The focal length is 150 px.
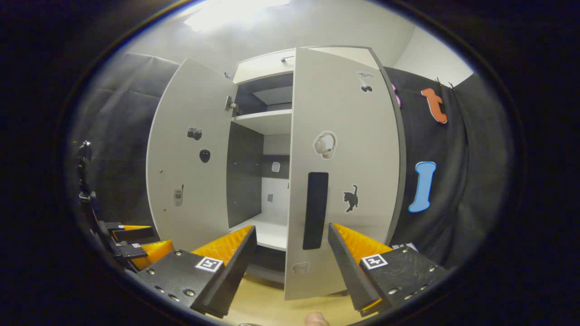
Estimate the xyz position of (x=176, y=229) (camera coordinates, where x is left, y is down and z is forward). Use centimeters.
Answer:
(26.7, 16.9, 22.9)

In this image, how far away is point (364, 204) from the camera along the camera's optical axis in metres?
0.255

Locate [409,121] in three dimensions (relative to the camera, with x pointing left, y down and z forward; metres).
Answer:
(-0.608, -0.262, 0.520)

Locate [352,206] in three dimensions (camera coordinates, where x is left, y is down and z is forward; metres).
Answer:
(-0.120, 0.089, 0.253)

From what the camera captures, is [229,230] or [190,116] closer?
[190,116]

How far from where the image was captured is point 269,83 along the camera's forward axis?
0.427 metres

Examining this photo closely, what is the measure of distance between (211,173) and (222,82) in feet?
1.046

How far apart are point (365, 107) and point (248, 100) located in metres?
0.434

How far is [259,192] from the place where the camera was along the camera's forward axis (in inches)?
26.91

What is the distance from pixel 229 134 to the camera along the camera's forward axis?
440 millimetres

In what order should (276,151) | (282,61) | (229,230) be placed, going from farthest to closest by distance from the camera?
(276,151) → (229,230) → (282,61)

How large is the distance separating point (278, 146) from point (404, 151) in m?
0.534

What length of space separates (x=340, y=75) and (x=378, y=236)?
431mm

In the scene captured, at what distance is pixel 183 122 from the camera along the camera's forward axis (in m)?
0.250

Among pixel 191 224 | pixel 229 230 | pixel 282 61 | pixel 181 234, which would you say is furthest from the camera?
pixel 229 230

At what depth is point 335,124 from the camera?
0.252 meters

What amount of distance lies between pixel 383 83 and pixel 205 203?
60.9 centimetres

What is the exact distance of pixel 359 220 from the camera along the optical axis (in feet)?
0.835

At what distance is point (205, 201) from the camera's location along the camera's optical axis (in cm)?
33.5

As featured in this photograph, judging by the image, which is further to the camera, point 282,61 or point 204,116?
point 282,61

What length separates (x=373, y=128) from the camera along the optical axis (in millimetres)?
259

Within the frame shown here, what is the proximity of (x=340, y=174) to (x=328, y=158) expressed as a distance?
0.041 m

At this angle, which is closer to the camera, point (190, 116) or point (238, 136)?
point (190, 116)
